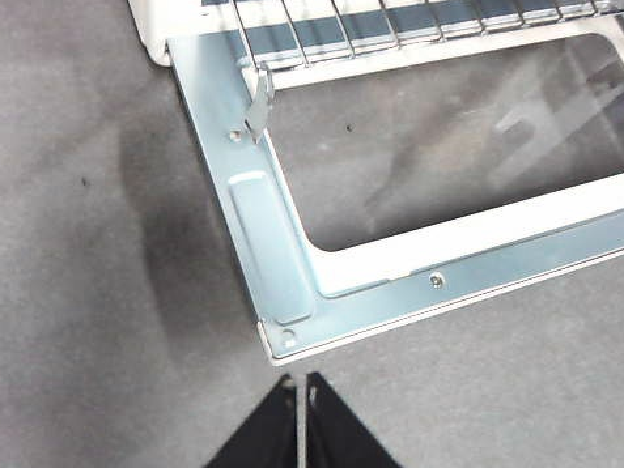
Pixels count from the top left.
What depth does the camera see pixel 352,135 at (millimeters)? Around 340 mm.
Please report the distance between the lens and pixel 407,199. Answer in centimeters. Around 33.3 cm.
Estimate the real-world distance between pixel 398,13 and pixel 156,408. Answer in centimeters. Around 23.8 cm.
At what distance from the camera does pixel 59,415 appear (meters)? Around 0.254 m.
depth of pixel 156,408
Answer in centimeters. Around 26.4 cm.
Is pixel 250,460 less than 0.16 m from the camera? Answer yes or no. Yes.
